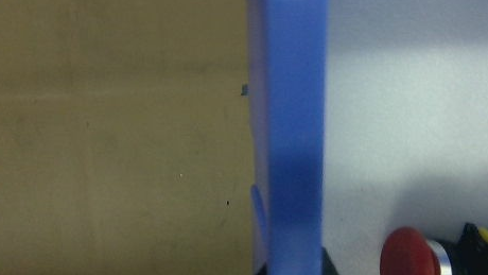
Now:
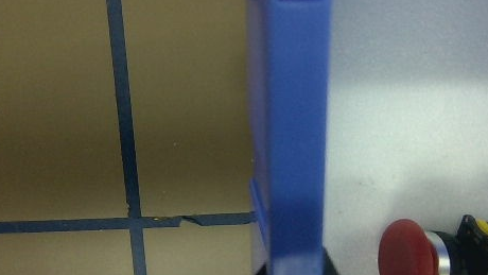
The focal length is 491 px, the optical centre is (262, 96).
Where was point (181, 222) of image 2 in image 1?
out of view
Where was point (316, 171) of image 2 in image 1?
moved
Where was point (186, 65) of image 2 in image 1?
out of view
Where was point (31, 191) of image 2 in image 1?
out of view
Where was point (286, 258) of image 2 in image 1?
moved
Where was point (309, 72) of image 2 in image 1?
moved
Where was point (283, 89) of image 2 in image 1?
moved
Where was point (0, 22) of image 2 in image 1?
out of view
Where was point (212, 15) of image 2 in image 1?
out of view
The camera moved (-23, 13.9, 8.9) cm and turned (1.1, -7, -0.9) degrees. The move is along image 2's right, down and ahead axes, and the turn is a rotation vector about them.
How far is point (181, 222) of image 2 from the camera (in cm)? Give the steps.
Match in image 1: out of view, so can't triangulate
Depth ≈ 38.2 cm
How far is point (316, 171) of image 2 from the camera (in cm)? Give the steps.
Match in image 1: it moved, so can't triangulate
Depth ≈ 10.0 cm
